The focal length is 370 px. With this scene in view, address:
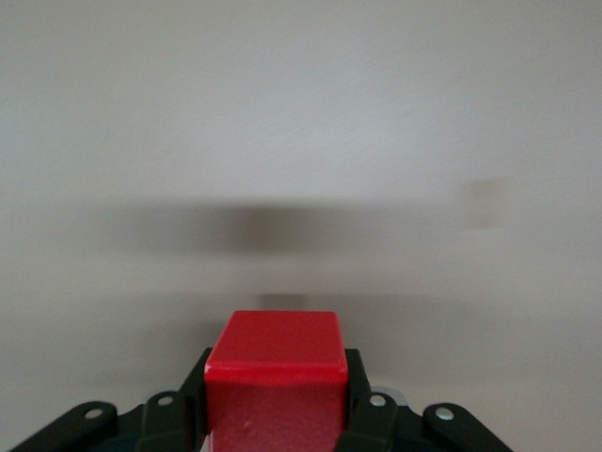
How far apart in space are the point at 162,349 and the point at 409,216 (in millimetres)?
168

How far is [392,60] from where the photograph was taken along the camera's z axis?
0.657 ft

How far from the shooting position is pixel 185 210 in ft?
0.68

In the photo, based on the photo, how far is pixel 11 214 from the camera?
20.6 centimetres

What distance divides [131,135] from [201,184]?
4.7 centimetres

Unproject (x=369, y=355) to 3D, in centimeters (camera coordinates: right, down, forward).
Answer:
(4.0, 7.7, 22.5)

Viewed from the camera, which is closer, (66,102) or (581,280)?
(66,102)

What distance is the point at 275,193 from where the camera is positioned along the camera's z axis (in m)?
0.21

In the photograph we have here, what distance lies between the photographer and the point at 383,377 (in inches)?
8.93

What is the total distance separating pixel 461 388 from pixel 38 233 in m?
0.27

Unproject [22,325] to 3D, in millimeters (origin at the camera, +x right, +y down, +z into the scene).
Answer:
(-168, 57, 215)

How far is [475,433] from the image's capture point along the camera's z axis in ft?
0.32

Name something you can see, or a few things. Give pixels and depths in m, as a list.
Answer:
- red block (274,371): 0.127 m

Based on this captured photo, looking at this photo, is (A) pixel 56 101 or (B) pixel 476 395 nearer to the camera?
(A) pixel 56 101

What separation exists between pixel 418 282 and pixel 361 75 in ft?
0.41

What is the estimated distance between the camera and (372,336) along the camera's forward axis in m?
0.22

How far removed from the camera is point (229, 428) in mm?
130
